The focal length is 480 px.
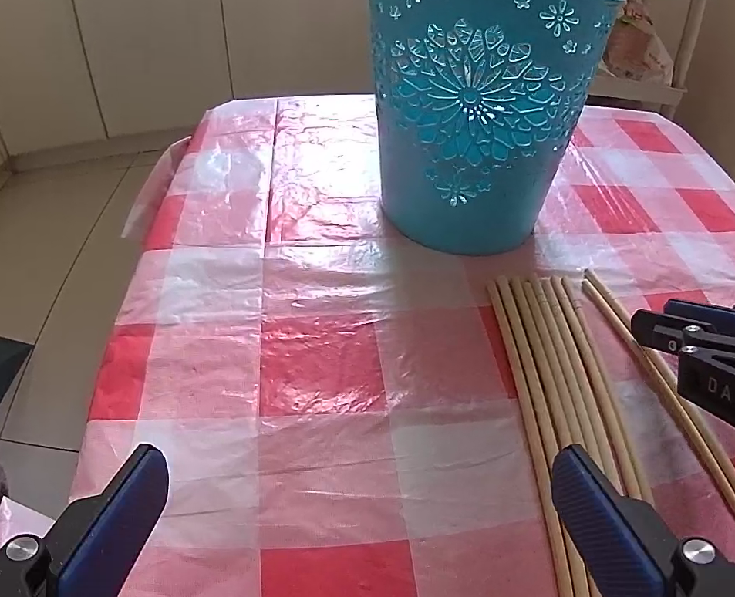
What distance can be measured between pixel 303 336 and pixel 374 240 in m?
0.081

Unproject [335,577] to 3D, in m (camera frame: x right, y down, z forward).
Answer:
(-0.011, 0.100, 0.150)

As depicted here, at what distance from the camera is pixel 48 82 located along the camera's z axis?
942 millimetres

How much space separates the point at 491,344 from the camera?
0.229 metres

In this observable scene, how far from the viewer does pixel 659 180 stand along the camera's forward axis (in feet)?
1.133

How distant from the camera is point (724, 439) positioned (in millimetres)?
187

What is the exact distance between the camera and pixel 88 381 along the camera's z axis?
697 mm

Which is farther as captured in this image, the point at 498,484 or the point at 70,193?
the point at 70,193

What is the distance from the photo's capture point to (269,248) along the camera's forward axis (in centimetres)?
26.9

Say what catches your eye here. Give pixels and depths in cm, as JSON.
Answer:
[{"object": "table", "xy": [328, 416], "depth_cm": 19.7}]

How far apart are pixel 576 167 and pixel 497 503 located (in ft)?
0.930

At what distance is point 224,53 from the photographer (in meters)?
0.969

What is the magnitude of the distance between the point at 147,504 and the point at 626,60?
1108mm

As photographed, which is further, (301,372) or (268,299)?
(268,299)

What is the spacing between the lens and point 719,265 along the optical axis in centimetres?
27.7

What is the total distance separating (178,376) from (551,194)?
0.273 m

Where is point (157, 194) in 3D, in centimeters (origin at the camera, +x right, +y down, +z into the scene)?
(-21.7, -10.9, 45.2)
